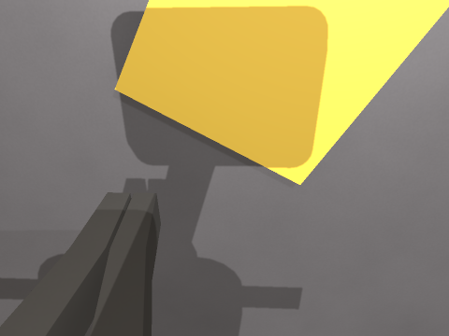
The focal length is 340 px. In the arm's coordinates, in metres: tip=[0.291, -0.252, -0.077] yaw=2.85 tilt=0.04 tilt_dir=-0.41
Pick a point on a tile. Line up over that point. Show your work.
Tile: pixel (271, 69)
Spot straight below the gripper: (152, 172)
Offset right in the picture ≈ 0.041 m
Offset up in the picture ≈ 0.041 m
Picture right, in the arm's axes = (cos(yaw), sin(yaw)) = (cos(2.85), sin(2.85)) = (-0.958, 0.287)
Picture up, in the arm's axes = (-sin(yaw), cos(yaw)) = (-0.287, -0.958)
Move = offset right × picture right + offset up × picture up = 0.041 × (-0.958, 0.287) + 0.041 × (-0.287, -0.958) = (-0.051, -0.028) m
Goal = tip + move = (0.291, -0.252) + (-0.051, -0.028) = (0.240, -0.280) m
Length of the move = √((-0.051)² + (-0.028)²) = 0.058 m
Lined up to begin with (within 0.02 m)? 0.058 ≥ 0.02, so no
